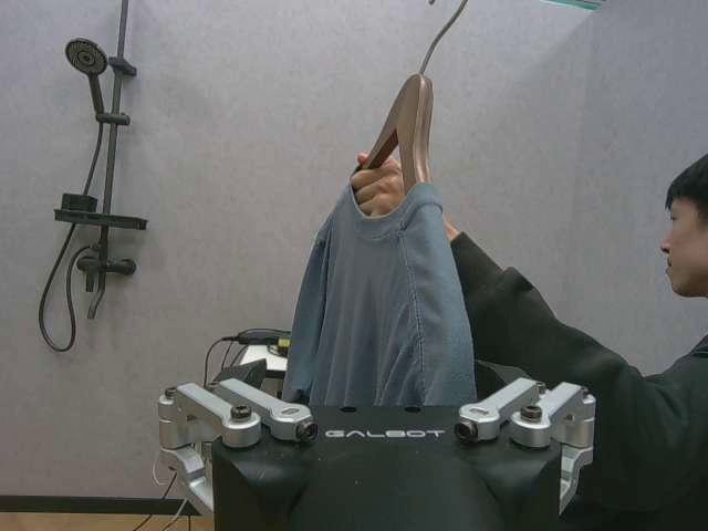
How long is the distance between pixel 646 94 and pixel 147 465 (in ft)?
7.334

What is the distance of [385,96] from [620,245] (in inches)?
40.07

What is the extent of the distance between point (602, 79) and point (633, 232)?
665mm

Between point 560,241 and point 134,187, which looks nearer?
point 134,187

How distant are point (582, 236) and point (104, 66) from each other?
1839 mm

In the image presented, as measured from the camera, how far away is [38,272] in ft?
5.126

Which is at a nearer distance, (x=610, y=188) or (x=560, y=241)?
(x=610, y=188)

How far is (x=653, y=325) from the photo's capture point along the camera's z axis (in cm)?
133.6

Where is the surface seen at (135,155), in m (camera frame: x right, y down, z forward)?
(-0.789, -0.419, 1.589)

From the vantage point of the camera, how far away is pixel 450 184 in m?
1.736

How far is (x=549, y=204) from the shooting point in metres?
1.790

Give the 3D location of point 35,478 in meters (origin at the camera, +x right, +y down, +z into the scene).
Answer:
(-1.161, 0.778, 1.591)

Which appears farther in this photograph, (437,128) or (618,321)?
(437,128)

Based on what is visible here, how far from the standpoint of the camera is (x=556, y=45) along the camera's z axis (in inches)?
69.44

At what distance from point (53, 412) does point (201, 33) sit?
1510mm

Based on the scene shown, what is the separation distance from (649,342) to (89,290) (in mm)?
1835

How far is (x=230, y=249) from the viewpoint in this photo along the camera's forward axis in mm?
1644

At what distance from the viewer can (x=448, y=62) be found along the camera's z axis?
171.4 cm

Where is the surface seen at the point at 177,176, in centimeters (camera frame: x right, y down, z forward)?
(-64.0, -34.5, 161.0)

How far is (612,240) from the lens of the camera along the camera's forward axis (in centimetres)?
155.2

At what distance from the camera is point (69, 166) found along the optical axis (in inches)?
61.47
